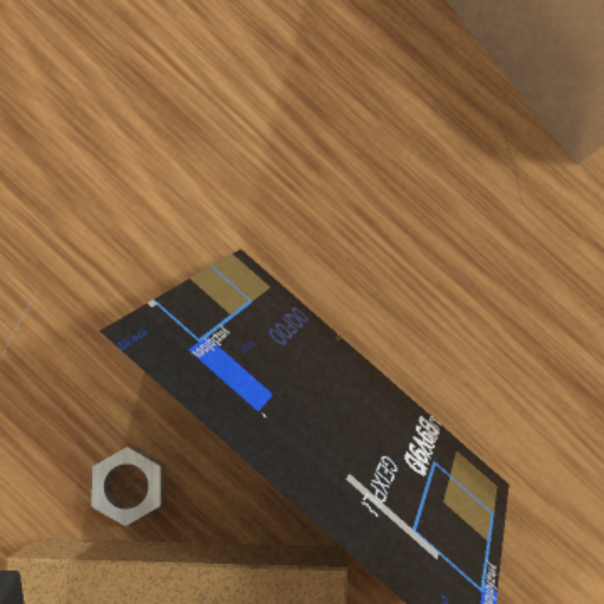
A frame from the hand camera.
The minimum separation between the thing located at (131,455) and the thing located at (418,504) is 22 mm.
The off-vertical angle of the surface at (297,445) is 28 degrees.
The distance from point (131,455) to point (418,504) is 84 mm.
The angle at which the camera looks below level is 84 degrees.
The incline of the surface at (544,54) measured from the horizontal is 90 degrees.
